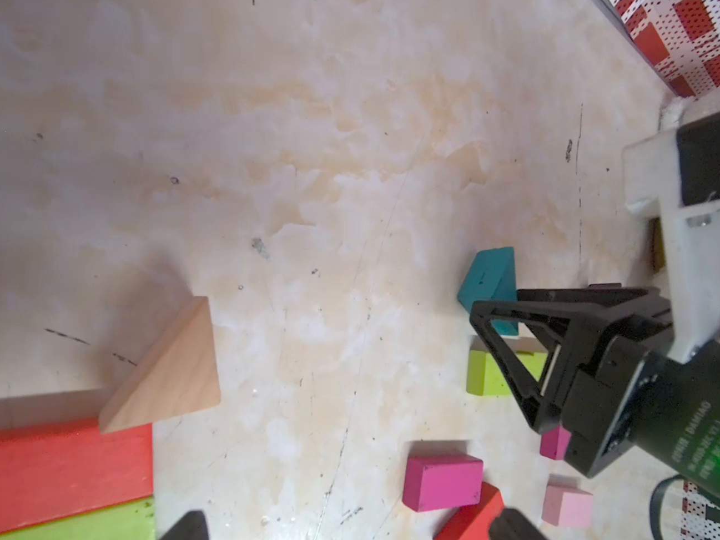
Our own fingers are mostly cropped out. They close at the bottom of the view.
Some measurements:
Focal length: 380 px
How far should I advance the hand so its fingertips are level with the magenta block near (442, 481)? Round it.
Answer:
11 cm
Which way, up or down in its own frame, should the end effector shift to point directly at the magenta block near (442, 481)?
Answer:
down
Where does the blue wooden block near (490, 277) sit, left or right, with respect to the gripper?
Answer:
right
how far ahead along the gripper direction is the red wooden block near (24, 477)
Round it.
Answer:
3 cm
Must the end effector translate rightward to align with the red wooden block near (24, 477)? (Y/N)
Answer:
N
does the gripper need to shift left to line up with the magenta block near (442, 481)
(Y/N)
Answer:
N
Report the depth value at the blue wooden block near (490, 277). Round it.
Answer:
25 cm
